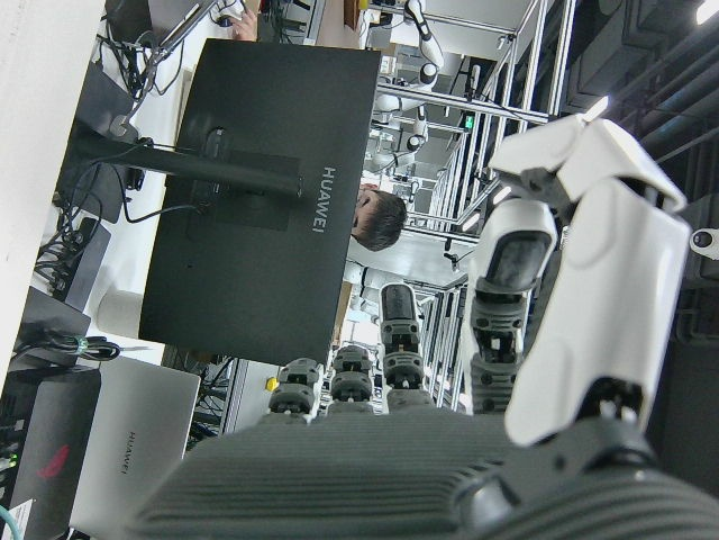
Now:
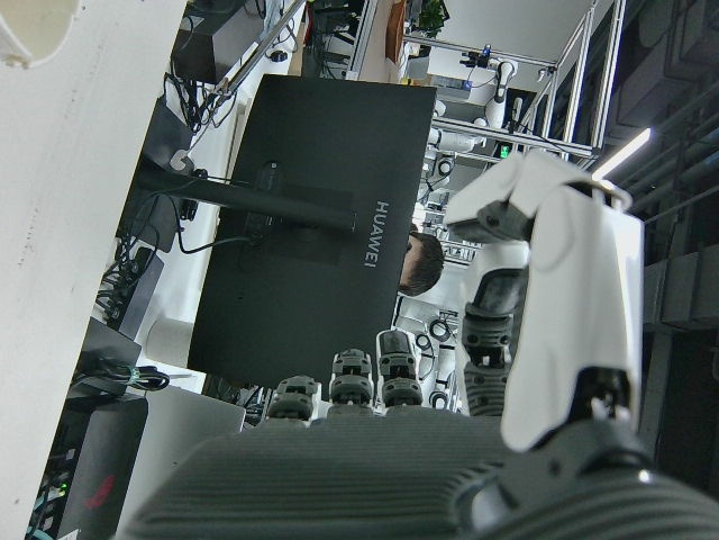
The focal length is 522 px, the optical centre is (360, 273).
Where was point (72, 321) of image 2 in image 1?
[11, 290]
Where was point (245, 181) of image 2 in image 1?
[191, 148]
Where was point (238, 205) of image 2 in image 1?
[183, 172]
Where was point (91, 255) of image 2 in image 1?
[25, 223]
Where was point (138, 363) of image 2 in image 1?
[87, 334]
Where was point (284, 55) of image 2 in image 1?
[232, 20]
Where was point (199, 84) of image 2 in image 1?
[139, 50]
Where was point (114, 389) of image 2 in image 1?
[63, 361]
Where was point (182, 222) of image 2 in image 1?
[128, 192]
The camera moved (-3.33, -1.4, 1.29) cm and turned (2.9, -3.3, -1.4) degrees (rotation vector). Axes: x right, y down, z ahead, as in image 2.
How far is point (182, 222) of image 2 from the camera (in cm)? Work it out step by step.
Same point in image 1: (128, 192)
Lens distortion: small
With the camera's turn undone = (128, 192) rotated by (-2.9, 3.3, 1.4) degrees = (166, 215)
Disparity in x = 166 - 182 = -16 px
Pixels from centre = 166 - 360 = -194 px
Depth = (focal length * move right - pixels from centre * move ahead) / disparity = (522 * (-3.33) - (-194) * 1.29) / (-16) = (-1738.26 - (-250.26)) / (-16) = -1488 / (-16) = 93.0 cm
